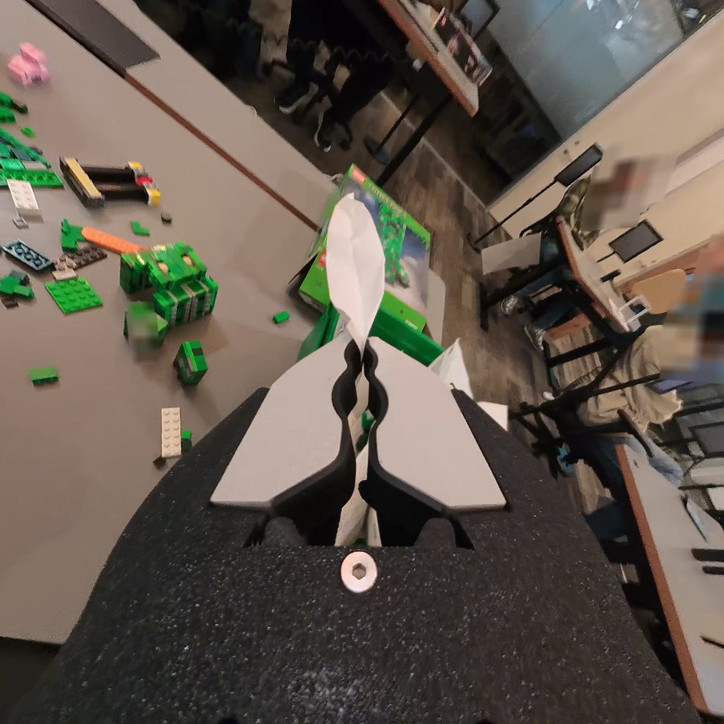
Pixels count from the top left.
Query: Which is farther away in this picture, the spot at (345, 53) or the spot at (313, 413)?
A: the spot at (345, 53)
B: the spot at (313, 413)
Result: A: the spot at (345, 53)
Query: camera to the spot at (180, 141) distance pls
A: 46 cm
B: 24 cm
Result: A: 46 cm
Query: Estimate the real-world distance between the spot at (313, 413) and the spot at (422, 577).
A: 2 cm
B: 9 cm
C: 18 cm
D: 5 cm
Result: D: 5 cm
Query: Which one is closer up, the spot at (422, 577) or the spot at (326, 148)?
A: the spot at (326, 148)
B: the spot at (422, 577)
Result: B: the spot at (422, 577)
